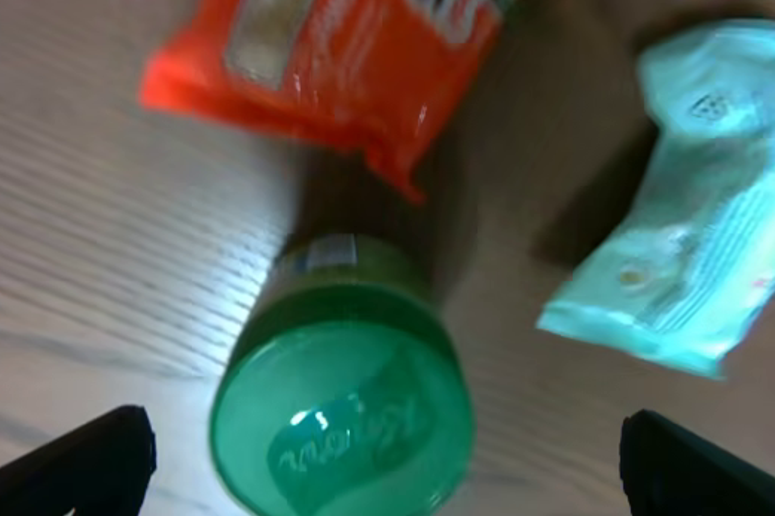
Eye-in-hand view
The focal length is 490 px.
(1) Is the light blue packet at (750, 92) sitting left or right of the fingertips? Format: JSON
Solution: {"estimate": "right"}
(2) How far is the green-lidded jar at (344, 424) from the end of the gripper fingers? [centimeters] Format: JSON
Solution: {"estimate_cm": 3}
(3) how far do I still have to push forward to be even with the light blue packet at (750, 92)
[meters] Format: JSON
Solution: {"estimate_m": 0.09}
